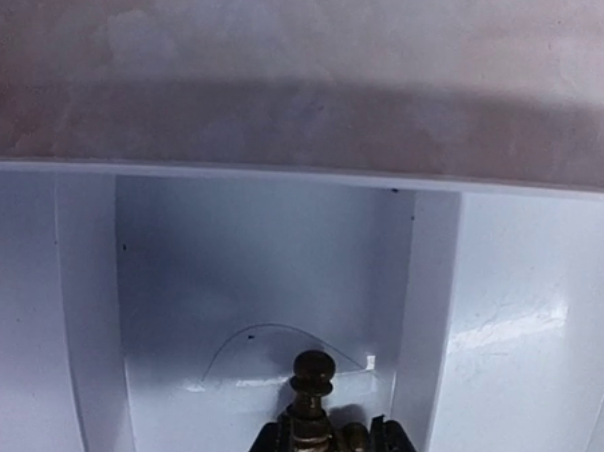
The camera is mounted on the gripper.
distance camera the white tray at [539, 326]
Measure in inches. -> 5.1
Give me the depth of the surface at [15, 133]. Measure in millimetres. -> 114
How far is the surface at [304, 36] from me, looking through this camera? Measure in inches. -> 4.4
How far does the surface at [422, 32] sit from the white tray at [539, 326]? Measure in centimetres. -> 9.2
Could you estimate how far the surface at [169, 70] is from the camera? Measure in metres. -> 0.113
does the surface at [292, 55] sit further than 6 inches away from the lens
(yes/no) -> no
